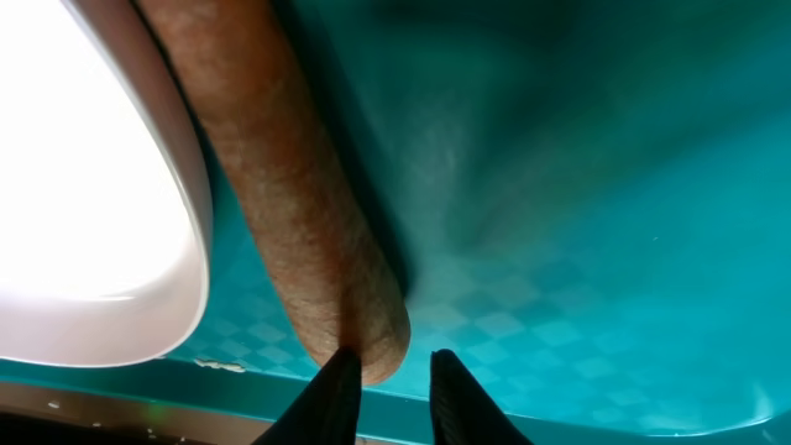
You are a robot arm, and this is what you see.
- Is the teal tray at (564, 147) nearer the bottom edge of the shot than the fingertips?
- no
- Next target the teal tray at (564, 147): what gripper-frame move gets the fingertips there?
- 3.4cm right / 5.1cm up / 0.7cm forward
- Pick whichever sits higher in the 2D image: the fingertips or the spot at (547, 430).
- the fingertips
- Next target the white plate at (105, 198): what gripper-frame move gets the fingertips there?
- 7.5cm left / 3.2cm up / 2.5cm forward
